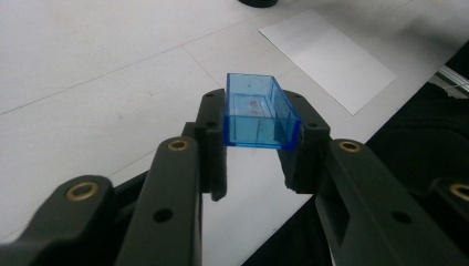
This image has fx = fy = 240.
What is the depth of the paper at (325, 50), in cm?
30.4
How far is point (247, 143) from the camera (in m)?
0.092
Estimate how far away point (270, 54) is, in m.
0.276
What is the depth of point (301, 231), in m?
0.187
